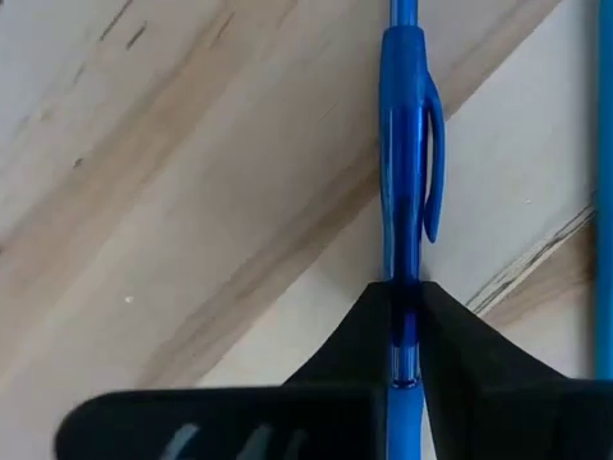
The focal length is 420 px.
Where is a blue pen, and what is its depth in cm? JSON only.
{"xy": [411, 116], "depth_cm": 9.3}
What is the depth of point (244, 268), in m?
0.109
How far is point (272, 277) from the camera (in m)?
0.110
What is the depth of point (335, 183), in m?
0.103
